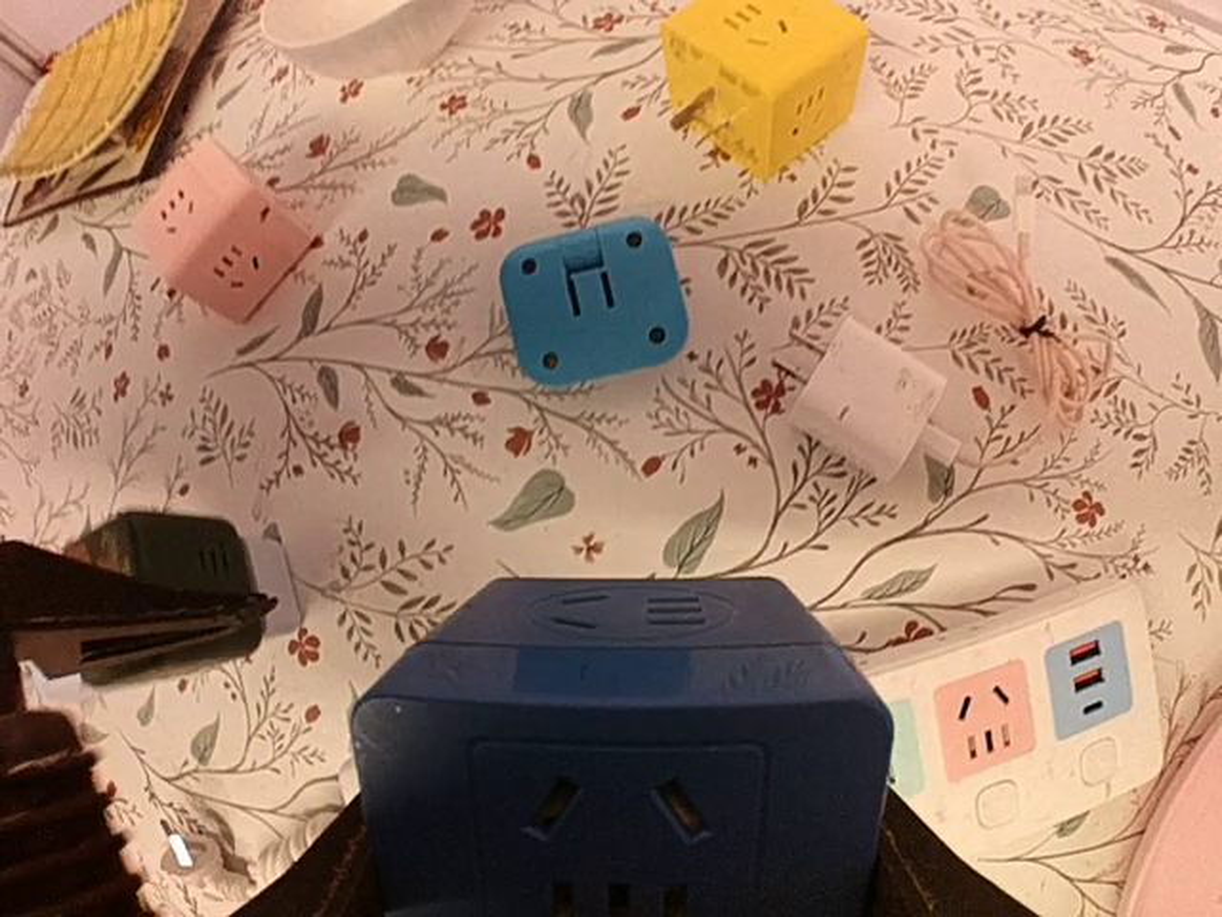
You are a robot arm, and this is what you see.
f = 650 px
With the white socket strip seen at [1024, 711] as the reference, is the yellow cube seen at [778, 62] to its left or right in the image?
left

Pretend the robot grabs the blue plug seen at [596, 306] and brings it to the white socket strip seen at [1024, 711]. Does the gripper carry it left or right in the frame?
right

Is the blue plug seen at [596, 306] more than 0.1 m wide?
no

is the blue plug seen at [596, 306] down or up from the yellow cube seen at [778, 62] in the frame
down

